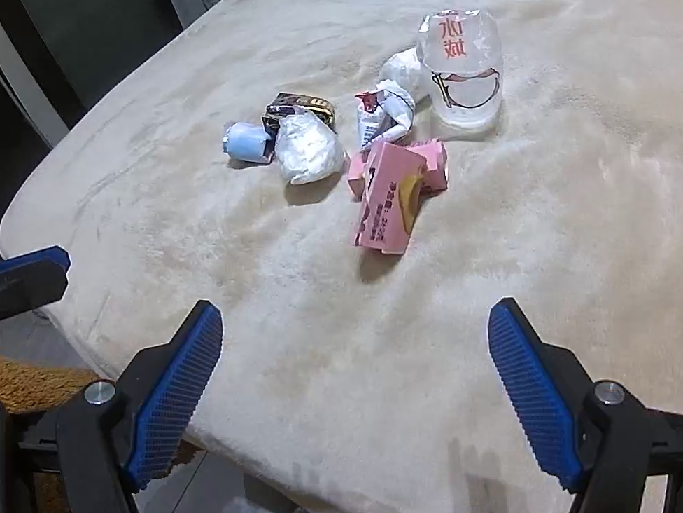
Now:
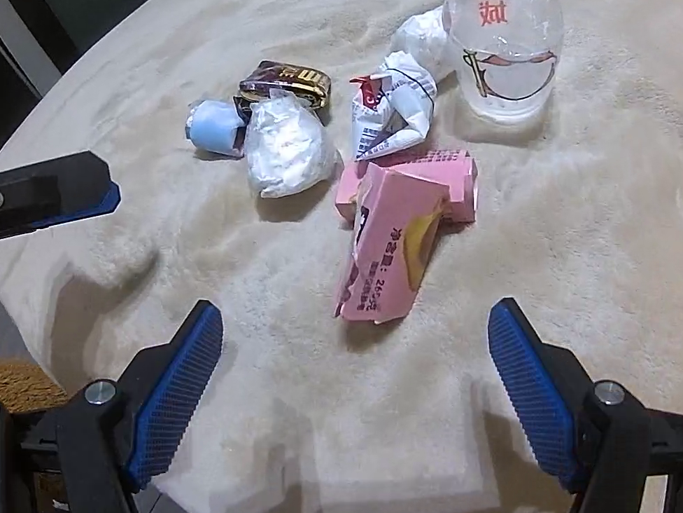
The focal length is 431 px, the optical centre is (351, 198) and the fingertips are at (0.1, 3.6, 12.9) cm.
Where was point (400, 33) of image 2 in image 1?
[386, 66]
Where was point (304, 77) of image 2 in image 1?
[315, 103]
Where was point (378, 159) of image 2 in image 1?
[377, 148]
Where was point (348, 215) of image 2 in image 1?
[357, 190]
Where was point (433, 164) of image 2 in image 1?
[415, 147]
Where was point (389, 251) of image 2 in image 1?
[389, 198]
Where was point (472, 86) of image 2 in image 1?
[441, 101]
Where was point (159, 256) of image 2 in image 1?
[206, 238]
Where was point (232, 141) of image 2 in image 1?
[262, 151]
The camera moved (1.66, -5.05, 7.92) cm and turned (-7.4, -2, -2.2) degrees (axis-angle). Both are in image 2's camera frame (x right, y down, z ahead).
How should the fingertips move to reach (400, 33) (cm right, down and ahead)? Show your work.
Same point in image 1: (386, 66)
Lens distortion: too large to triangulate
Depth ≈ 25.2 cm
Right of the camera ≈ 3.1 cm
Down from the camera ≈ -10.2 cm
Offset = (right, down, depth) - fingertips = (3.1, -10.2, 25.2) - (0.1, 3.6, 12.9) = (3.0, -13.8, 12.3) cm
Between the fingers? no
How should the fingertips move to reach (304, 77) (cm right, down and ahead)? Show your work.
Same point in image 1: (315, 103)
Lens distortion: small
Corrected for the turn = (315, 103) rotated by (7.4, 2, 2.2) degrees = (334, 42)
Disparity in y = 42 - 77 = -35 px
Pixels from centre = 42 - 198 = -156 px
Depth = (focal length × move down - pixels from centre × move ahead) / disparity = (431 × (-5.05) - (-156) × 7.92) / (-35) = (-2176.55 - (-1235.52)) / (-35) = -941.03 / (-35) = 26.9 cm
Right of the camera ≈ -3.0 cm
Down from the camera ≈ -7.8 cm
Offset = (right, down, depth) - fingertips = (-3.0, -7.8, 26.9) - (0.1, 3.6, 12.9) = (-3.1, -11.4, 14.0) cm
Between the fingers? no
